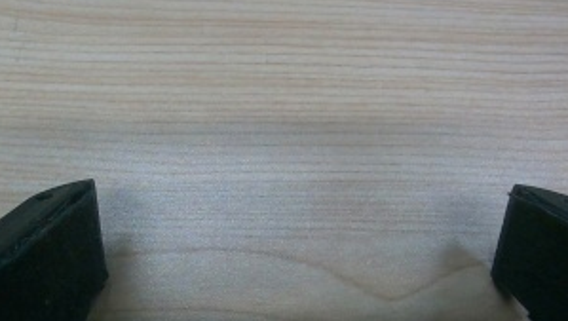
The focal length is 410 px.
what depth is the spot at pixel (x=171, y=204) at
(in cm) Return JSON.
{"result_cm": 11.5}
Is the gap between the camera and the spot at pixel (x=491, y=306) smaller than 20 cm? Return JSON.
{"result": true}
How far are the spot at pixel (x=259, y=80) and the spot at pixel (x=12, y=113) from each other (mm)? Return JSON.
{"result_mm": 77}
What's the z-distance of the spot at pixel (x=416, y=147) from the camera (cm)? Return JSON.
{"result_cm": 13.1}
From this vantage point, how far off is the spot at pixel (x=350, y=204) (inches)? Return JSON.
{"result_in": 4.7}
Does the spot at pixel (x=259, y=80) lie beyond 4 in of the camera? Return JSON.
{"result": true}
